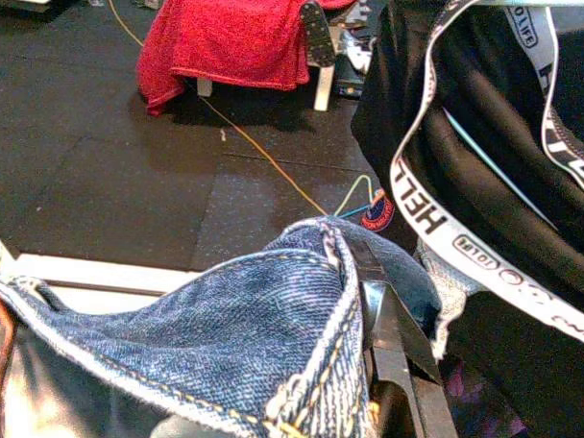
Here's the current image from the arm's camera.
Input: Say the depth of point 392,117. I need it in meters. Round it.
Output: 0.31
Input: Which sits further from the lens, point 474,167 or point 305,256?
Output: point 474,167
Input: Give me the range from the camera to point 409,363. I need it in meters. Round it.
Output: 0.07
Input: Quick sanity check: point 88,234 more than 1.5 m out from the camera?
Output: No
Input: Report the depth value at point 59,243. I need it in meters. Round it.
Output: 0.95
Input: Distance of point 253,212 from the lens (meters)? Round it.
Output: 1.08
